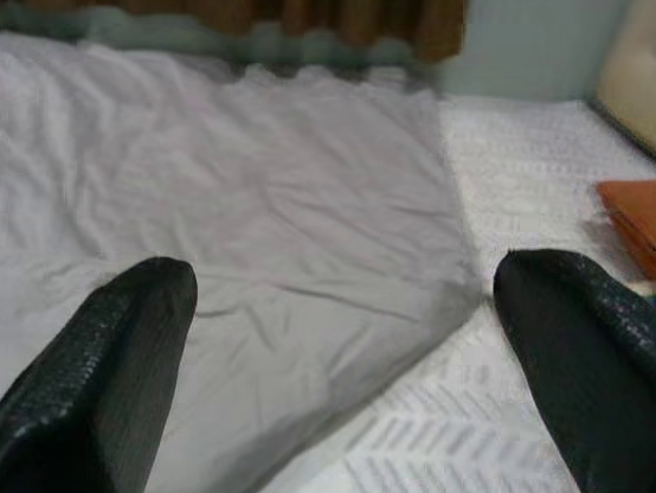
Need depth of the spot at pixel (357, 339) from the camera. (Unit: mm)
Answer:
Maybe 430 millimetres.
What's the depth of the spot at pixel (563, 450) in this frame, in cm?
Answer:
It's about 8.1 centimetres away.
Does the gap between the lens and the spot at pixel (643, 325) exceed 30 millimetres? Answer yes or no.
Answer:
yes
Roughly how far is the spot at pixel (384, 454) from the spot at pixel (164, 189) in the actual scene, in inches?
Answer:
It comes to 17.5 inches.
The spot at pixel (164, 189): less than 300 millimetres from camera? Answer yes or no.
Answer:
no
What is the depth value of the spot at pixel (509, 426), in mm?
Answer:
Close to 426 millimetres.
